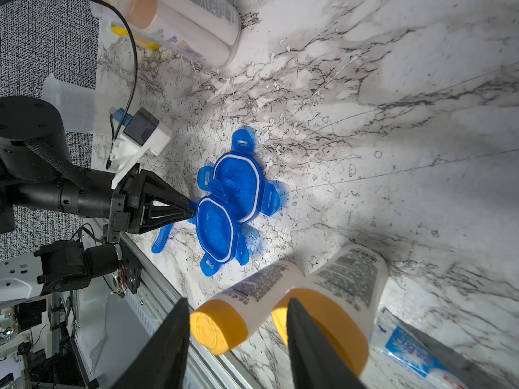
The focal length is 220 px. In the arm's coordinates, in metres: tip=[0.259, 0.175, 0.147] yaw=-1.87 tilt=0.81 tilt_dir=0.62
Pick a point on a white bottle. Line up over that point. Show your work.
White bottle: at (230, 316)
Going straight down, the gripper lands at: (335, 246)
Offset right in the picture ~ -0.036 m
Offset up in the picture ~ -0.029 m
Picture right, in the arm's axes = (cos(yaw), sin(yaw)) = (cos(-1.87), sin(-1.87)) = (-0.295, -0.956)
Picture up, in the arm's axes = (-sin(yaw), cos(yaw)) = (0.956, -0.295)
Move = offset right * picture right + offset up * picture up = -0.036 * (-0.295, -0.956) + (-0.029) * (0.956, -0.295) = (-0.017, 0.043) m
Goal = tip + move = (0.259, 0.175) + (-0.017, 0.043) = (0.242, 0.218) m
Distance to move = sqrt((-0.017)**2 + 0.043**2) = 0.046 m
Lined up already (within 0.02 m)? 0.046 >= 0.02, so no
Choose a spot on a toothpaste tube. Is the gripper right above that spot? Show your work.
Toothpaste tube: at (392, 341)
Going straight down, the gripper lands at: (335, 246)
Offset right in the picture ~ 0.045 m
Offset up in the picture ~ -0.057 m
Picture right, in the arm's axes = (cos(yaw), sin(yaw)) = (cos(-1.87), sin(-1.87)) = (-0.295, -0.956)
Picture up, in the arm's axes = (-sin(yaw), cos(yaw)) = (0.956, -0.295)
Move = offset right * picture right + offset up * picture up = 0.045 * (-0.295, -0.956) + (-0.057) * (0.956, -0.295) = (-0.068, -0.026) m
Goal = tip + move = (0.259, 0.175) + (-0.068, -0.026) = (0.191, 0.149) m
Distance to move = sqrt((-0.068)**2 + (-0.026)**2) = 0.073 m
Lined up (within 0.02 m)? 0.073 >= 0.02, so no
